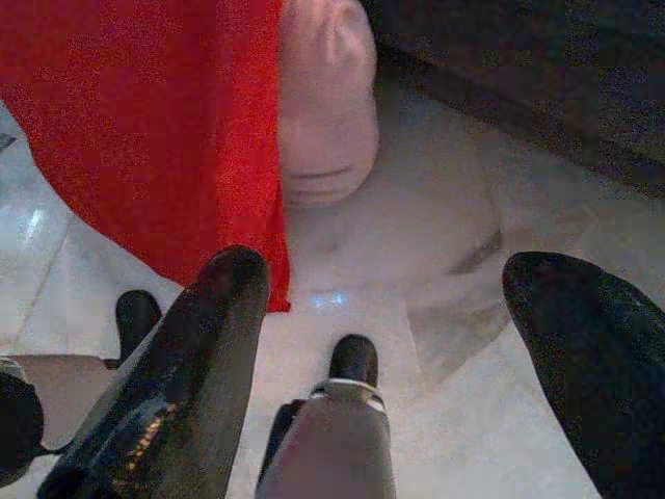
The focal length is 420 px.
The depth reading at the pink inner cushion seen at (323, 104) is 14.7 inches.
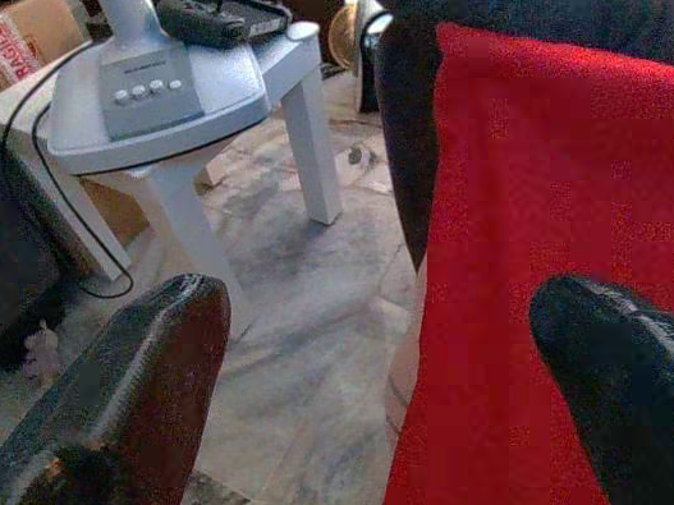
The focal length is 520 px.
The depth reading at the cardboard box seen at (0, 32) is 29.6 inches.
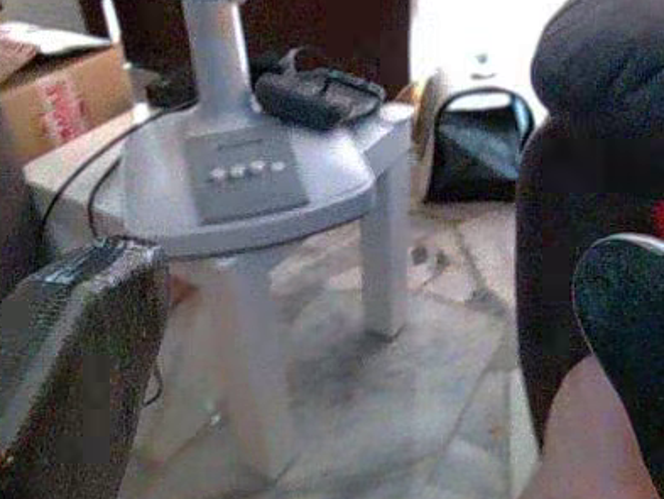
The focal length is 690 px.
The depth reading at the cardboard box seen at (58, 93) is 33.8 inches.
